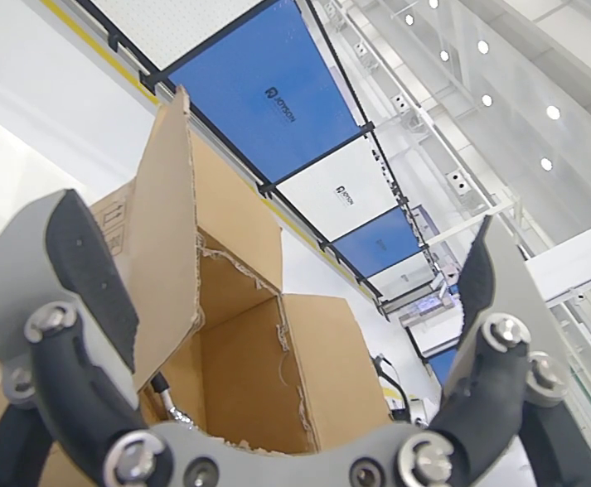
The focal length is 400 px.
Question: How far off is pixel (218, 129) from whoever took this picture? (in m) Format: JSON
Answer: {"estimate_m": 2.85}

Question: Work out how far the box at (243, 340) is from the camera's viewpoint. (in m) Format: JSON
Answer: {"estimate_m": 0.61}

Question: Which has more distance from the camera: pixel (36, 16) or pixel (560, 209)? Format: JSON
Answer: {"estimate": "pixel (560, 209)"}

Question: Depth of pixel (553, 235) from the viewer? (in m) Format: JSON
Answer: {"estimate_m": 7.64}

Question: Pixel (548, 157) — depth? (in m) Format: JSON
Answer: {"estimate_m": 7.81}

